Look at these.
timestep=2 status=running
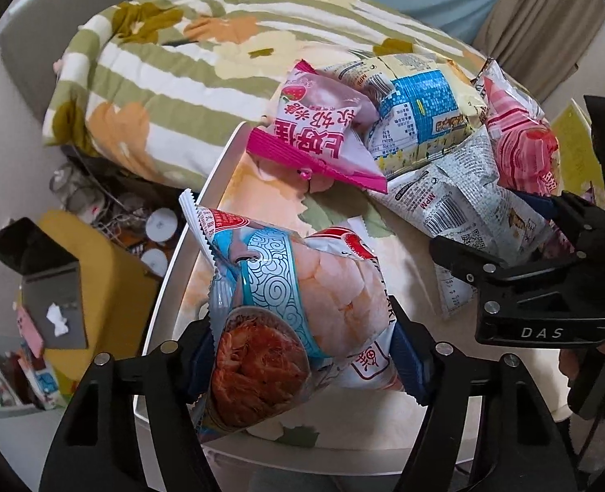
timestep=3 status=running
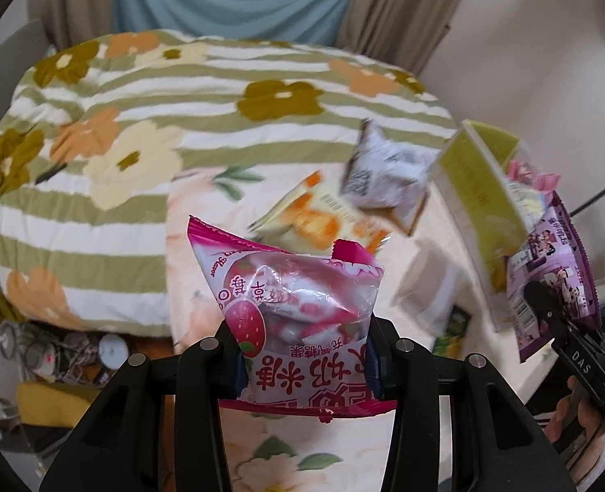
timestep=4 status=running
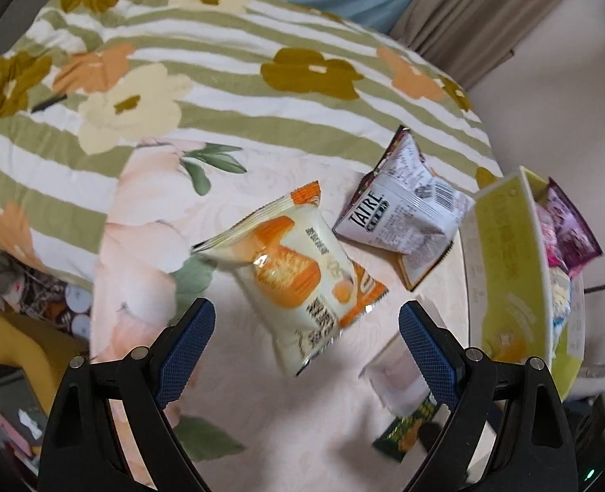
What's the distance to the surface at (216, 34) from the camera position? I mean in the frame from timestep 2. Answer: I'd say 51.2 cm.
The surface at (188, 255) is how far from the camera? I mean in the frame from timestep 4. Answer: Roughly 18.2 cm from the viewpoint.
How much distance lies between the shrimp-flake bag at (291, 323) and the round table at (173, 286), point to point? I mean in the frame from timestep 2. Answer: Straight line: 7.8 cm.
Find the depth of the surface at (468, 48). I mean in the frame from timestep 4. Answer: 79.7 cm from the camera.
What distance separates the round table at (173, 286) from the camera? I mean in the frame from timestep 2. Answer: Close to 12.2 cm.
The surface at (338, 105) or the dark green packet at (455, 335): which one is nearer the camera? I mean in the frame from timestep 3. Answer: The dark green packet at (455, 335) is nearer.
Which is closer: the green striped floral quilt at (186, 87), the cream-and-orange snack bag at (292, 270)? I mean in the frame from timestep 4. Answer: Pretty sure it's the cream-and-orange snack bag.
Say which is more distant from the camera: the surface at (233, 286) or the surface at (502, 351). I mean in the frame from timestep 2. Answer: the surface at (502, 351)
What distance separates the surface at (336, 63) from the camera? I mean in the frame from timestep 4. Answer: The depth is 56.1 cm.
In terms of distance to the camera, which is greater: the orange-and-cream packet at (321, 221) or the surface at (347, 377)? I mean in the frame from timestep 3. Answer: The orange-and-cream packet at (321, 221) lies farther out.
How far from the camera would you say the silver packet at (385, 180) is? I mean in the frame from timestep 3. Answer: Maybe 26.7 cm.
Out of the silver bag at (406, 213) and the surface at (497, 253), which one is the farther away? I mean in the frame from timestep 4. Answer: The surface at (497, 253) is the farther one.
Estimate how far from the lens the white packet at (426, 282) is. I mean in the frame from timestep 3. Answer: 25.5 cm.
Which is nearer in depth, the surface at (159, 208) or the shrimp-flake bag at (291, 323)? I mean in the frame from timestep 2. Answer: The shrimp-flake bag at (291, 323) is the nearer one.
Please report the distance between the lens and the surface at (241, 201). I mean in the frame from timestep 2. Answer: It's 16.5 cm away.
